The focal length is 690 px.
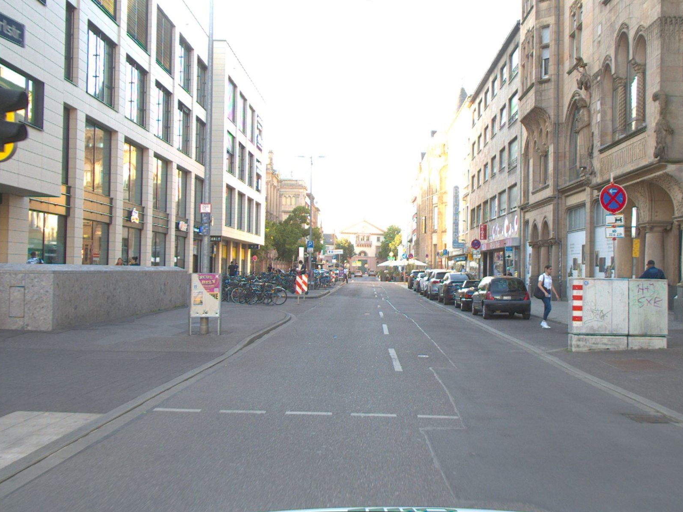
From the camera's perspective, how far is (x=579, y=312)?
1386 cm

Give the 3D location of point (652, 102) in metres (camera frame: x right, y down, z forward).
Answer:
(9.14, -4.31, 19.93)

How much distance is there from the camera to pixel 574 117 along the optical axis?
107ft

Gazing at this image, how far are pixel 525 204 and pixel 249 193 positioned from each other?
3329 centimetres

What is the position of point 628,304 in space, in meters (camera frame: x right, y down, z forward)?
(5.84, 0.95, 13.85)

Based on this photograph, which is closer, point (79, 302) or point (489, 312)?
point (79, 302)

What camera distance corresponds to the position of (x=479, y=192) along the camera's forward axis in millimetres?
59515

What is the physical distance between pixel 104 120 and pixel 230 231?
2545cm

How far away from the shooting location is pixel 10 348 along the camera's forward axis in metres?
13.3

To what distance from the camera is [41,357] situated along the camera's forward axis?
12476mm

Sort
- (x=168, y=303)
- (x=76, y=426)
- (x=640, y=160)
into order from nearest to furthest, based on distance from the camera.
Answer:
(x=76, y=426), (x=640, y=160), (x=168, y=303)

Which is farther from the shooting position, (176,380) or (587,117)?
(587,117)

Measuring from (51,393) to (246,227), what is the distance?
58972 mm

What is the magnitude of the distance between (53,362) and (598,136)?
65.6ft

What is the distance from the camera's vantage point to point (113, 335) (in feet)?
50.5

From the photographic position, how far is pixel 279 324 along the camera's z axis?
778 inches

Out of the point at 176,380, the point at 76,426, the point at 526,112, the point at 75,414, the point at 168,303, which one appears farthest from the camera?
the point at 526,112

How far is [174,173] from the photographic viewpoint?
47083 mm

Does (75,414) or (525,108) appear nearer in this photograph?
(75,414)

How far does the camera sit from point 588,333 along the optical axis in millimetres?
13849

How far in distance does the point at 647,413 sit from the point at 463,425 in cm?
262

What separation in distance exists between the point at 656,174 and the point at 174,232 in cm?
3420

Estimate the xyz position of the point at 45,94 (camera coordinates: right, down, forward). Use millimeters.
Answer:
(-10790, -5607, 25473)
